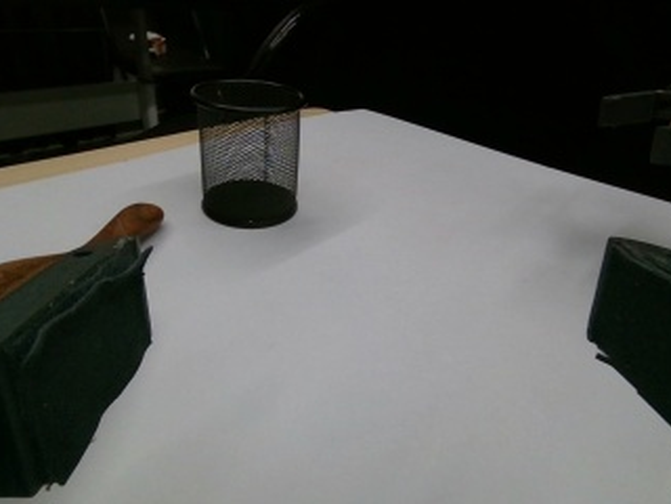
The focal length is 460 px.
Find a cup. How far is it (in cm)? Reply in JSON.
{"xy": [248, 110], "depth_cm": 32.0}
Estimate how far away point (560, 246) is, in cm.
40.2
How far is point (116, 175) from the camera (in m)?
0.43
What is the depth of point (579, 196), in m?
0.51
